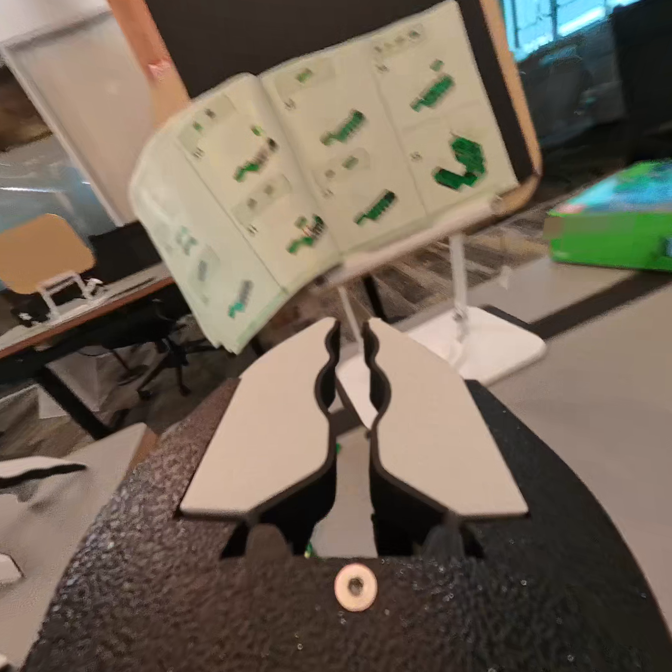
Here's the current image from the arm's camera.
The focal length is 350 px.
[request] Depth check: which is nearer the camera, the table at <631, 380> or point <596, 473>?
[1] the table at <631, 380> [2] point <596, 473>
[reply] 2
[request] depth of the open booklet at <319, 157>
[1] 0.326 meters [2] 0.180 meters
[reply] 1
[request] How far is the green box at <654, 237> from me, looking through this camera?
[1] 0.091 meters [2] 0.192 meters [3] 0.044 meters [4] 0.402 meters
[reply] 4
[request] which one closer to camera, point <64, 413> or point <21, 603>?
[1] point <64, 413> [2] point <21, 603>
[reply] 2
[request] How far into the scene is point <445, 288>, counting from the camera?
[1] 2.143 meters [2] 1.517 meters
[reply] 1
[request] What's the z-distance of point <232, 495> from the camera?
[1] 0.115 meters [2] 0.066 meters
[reply] 2
